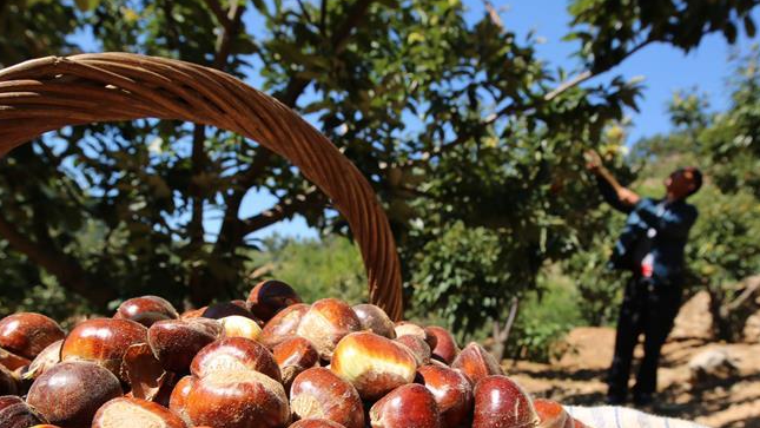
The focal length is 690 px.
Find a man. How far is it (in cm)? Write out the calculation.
Pixel: (648, 274)
Endpoints: (636, 403), (672, 172)
Size in the image = sqrt((672 - 636)^2 + (403 - 172)^2) = 234 px
Physical size ≈ 165.7 cm
Depth = focal length * physical size / size in the image = 690 * 165.7 / 234 = 488.6 cm
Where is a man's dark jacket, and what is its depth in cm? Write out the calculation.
Pixel: (655, 244)
Endpoints: (600, 177), (681, 281)
Size in the image = sqrt((681 - 600)^2 + (281 - 177)^2) = 132 px
Physical size ≈ 91.6 cm
Depth = focal length * physical size / size in the image = 690 * 91.6 / 132 = 478.8 cm
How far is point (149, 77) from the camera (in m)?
1.874
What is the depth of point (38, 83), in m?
1.765
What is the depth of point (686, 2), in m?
3.787
